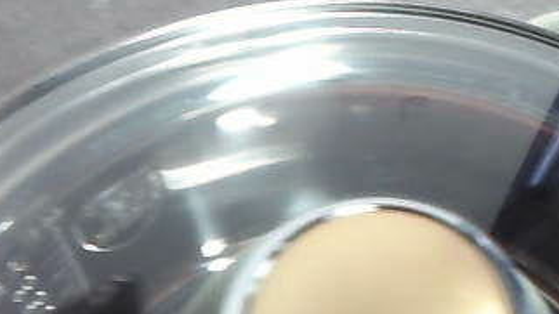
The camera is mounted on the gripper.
Is the lid at (151, 165) leftwards compared to the claw? Yes or no?

yes

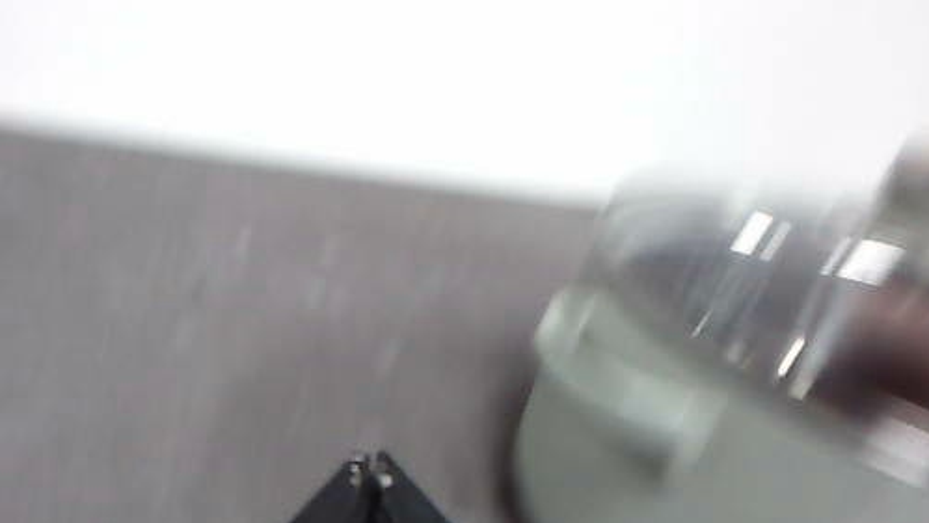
Is the lid at (812, 295) leftwards compared to the claw? Yes or no?

no

